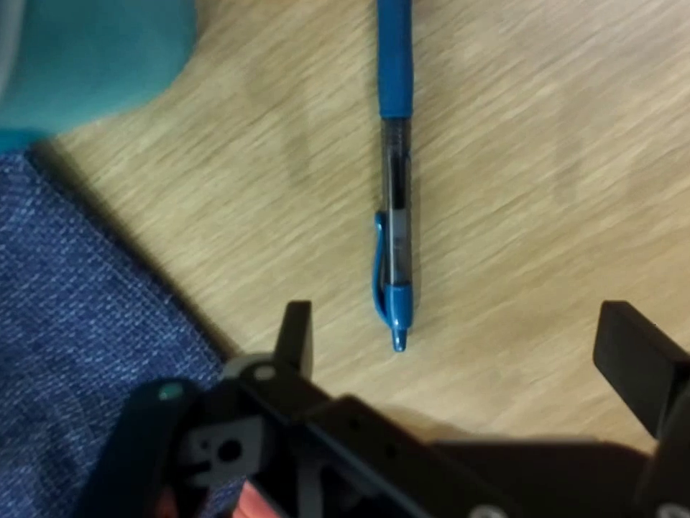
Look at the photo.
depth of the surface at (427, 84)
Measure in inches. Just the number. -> 7.2
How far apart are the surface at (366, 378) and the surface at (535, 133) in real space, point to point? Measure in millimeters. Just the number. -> 116
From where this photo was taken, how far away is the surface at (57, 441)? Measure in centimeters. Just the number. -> 21.4
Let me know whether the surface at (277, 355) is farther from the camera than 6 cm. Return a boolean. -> True
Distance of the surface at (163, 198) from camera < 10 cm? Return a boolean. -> False
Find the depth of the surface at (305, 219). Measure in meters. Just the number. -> 0.200
